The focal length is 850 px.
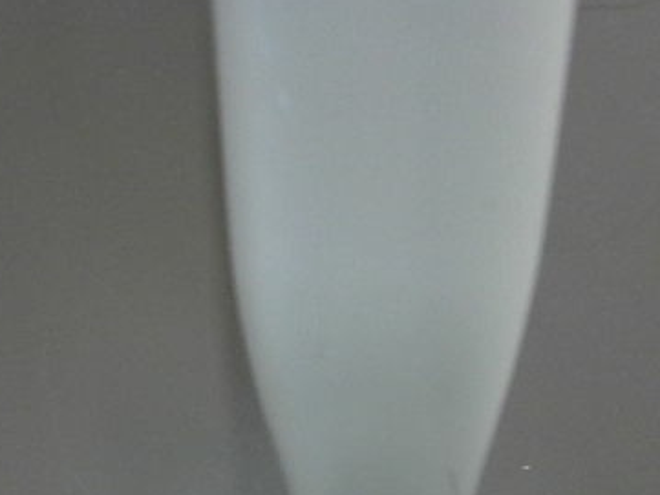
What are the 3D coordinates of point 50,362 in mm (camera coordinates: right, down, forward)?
(-88, 36, 263)

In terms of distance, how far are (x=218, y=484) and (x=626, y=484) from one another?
0.13 meters

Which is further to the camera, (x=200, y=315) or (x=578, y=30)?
(x=200, y=315)

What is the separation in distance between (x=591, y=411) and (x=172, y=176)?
151 millimetres

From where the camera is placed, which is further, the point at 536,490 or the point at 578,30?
the point at 536,490

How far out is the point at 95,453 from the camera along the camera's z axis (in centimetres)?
27.3

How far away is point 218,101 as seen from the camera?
9.46 inches

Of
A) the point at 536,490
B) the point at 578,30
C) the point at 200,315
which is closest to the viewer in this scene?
the point at 578,30

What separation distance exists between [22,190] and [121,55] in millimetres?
50

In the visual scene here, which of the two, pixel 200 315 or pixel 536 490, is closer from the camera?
pixel 200 315

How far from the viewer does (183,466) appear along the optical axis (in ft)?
0.90

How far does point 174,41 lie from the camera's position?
0.772 feet

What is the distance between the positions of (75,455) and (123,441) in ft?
0.06

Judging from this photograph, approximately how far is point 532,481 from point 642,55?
138 millimetres

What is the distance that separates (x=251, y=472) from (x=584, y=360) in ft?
0.37

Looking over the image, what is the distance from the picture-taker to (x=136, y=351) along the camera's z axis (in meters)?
0.26

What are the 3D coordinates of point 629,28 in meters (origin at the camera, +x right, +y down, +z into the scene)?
(0.083, -0.061, 0.238)

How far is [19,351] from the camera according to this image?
262 millimetres

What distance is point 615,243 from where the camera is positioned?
0.26m

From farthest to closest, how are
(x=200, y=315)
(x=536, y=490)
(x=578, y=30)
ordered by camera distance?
(x=536, y=490)
(x=200, y=315)
(x=578, y=30)

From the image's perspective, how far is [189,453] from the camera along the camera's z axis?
0.27 m

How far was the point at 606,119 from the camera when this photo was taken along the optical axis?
0.805 ft

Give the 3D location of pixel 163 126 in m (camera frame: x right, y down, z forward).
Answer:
(-0.048, -0.035, 0.242)
